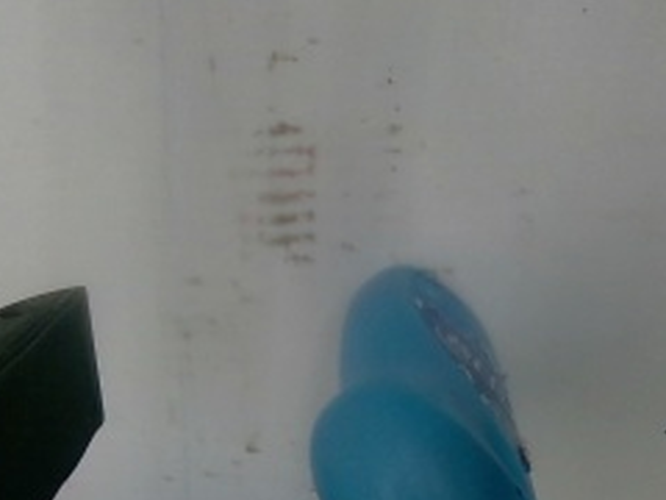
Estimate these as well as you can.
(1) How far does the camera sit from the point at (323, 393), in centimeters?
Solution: 33.1cm from the camera.
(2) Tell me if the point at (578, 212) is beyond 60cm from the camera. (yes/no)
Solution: no
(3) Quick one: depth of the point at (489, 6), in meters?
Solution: Estimated at 0.280m.
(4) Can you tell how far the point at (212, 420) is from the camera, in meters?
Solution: About 0.344m.
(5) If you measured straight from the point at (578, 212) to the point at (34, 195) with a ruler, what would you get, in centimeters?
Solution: Best guess: 28.5cm.
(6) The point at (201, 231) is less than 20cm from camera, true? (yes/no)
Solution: no
